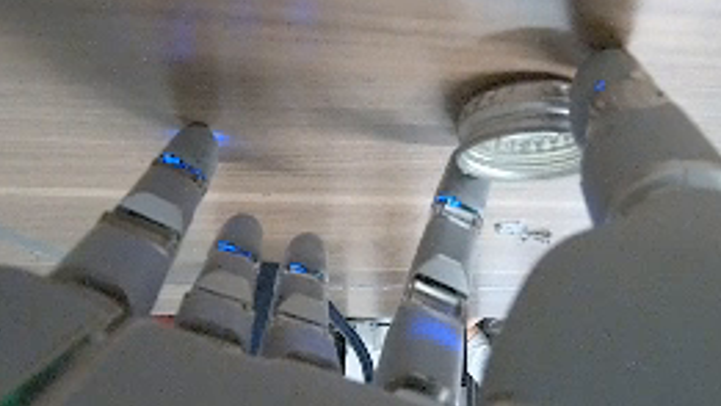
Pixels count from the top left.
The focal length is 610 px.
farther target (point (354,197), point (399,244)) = Point (399,244)
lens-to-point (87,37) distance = 14.7 centimetres
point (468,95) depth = 15.9 centimetres
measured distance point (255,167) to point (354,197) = 4.9 centimetres
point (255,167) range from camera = 22.7 centimetres
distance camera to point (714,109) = 16.1 centimetres
